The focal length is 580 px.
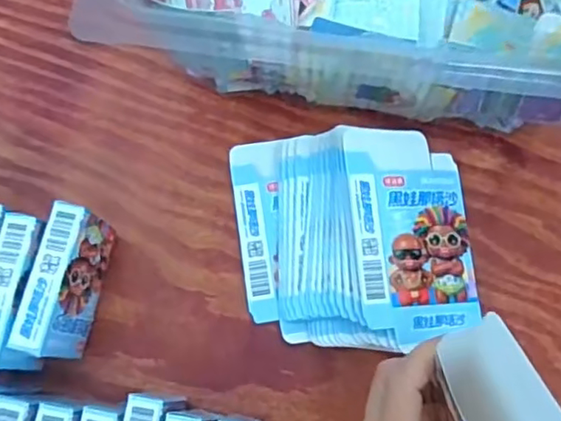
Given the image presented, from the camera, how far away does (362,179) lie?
382 millimetres

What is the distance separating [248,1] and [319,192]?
0.442 feet

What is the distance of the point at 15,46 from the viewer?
1.519 ft

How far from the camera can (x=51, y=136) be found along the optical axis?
44.3 cm

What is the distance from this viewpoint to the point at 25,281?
0.35 m

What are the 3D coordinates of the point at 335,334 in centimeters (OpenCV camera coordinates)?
(3.6, 8.1, 38.0)

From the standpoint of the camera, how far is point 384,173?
1.272 feet

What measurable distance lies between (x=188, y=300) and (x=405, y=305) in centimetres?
14.8

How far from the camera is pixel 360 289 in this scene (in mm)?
366

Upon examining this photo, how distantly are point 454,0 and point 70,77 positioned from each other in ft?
0.95

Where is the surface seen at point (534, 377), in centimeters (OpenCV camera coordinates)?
(10.4, 6.9, 23.9)

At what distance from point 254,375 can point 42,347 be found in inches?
5.29

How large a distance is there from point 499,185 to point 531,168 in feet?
0.09

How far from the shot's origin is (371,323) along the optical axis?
362 mm

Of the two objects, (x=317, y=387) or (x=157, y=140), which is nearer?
(x=317, y=387)

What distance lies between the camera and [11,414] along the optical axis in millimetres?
326

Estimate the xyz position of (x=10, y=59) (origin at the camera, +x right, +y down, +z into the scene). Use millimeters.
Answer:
(-214, -120, 462)

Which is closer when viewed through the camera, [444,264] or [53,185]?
[444,264]

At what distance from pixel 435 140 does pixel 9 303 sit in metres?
0.31

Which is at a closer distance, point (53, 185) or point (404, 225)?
point (404, 225)

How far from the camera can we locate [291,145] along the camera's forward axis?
0.42 m
